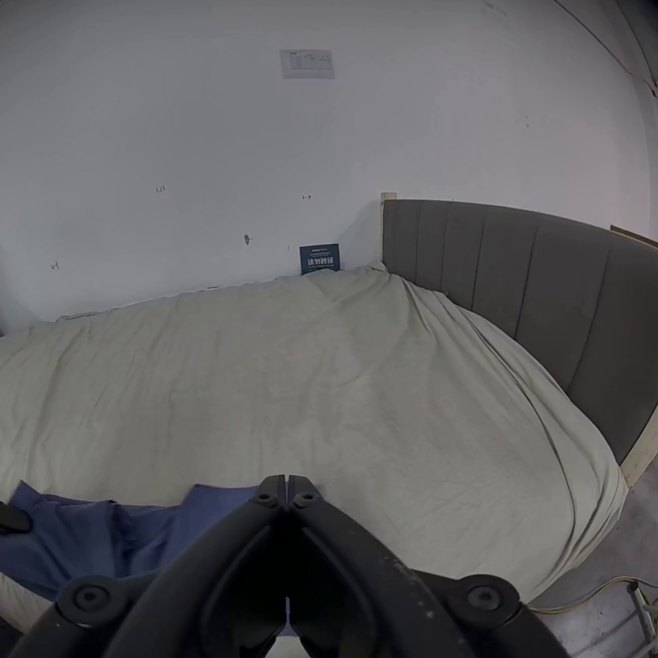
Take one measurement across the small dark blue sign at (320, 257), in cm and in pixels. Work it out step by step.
Real span ≈ 17.3 cm
Endpoints: (300, 260), (339, 256)
Span in the image = √((339 - 300)² + (260 - 256)²) = 39 px
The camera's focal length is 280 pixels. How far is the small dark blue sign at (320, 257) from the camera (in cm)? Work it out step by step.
Depth = focal length · real span / span in the image = 280 · 17.3 / 39 = 124.2 cm
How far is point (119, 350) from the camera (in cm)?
67.8
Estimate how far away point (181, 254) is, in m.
1.116
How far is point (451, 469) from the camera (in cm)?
31.1
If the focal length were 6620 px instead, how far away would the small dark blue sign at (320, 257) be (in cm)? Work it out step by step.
Depth = focal length · real span / span in the image = 6620 · 17.3 / 39 = 2936.6 cm
